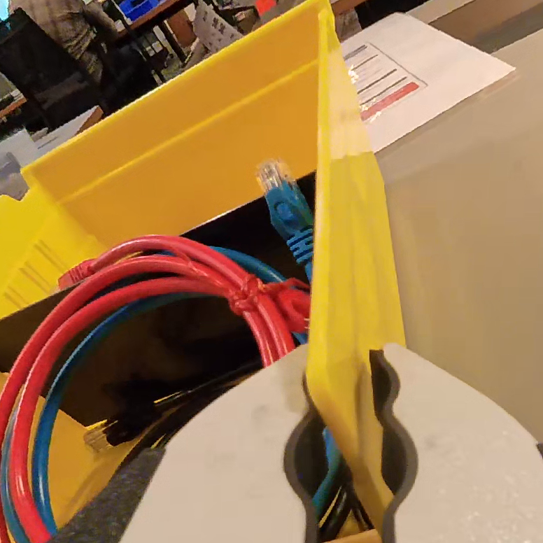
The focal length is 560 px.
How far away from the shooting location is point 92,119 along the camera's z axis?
2.611m

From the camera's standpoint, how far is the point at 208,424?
0.099 metres

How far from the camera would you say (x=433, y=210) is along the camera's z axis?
0.315 meters

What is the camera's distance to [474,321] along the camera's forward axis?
0.762 feet

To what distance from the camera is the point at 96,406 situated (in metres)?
0.298

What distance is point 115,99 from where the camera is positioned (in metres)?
4.097

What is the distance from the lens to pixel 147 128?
0.372 meters

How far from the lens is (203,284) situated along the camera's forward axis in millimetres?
223

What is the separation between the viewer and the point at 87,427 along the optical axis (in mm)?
306
